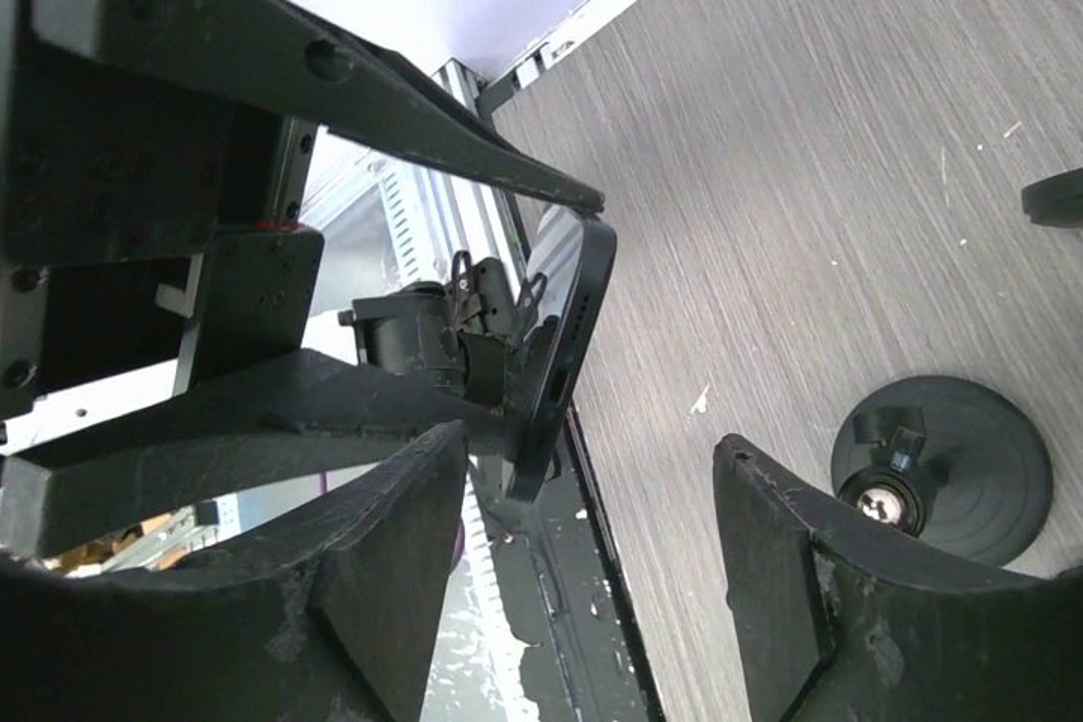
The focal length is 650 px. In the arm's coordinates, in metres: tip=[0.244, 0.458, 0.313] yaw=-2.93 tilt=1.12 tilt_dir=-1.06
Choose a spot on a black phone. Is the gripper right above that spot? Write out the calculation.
Black phone: at (572, 251)
Where the gripper would land: (843, 455)
Gap right in the picture ≈ 0.000 m
Gap up in the picture ≈ 0.041 m
Picture right, in the arm's axes = (cos(yaw), sin(yaw)) = (cos(-2.93), sin(-2.93)) = (-0.978, -0.210)
Picture up, in the arm's axes = (-sin(yaw), cos(yaw)) = (0.210, -0.978)
Move = gap right * picture right + gap up * picture up = 0.000 * (-0.978, -0.210) + 0.041 * (0.210, -0.978) = (0.009, -0.040) m
Target = tip + move = (0.244, 0.458) + (0.009, -0.040) = (0.253, 0.418) m
Distance to move = sqrt(0.009^2 + (-0.040)^2) = 0.041 m
Lined up (within 0.02 m)? 0.041 >= 0.02, so no
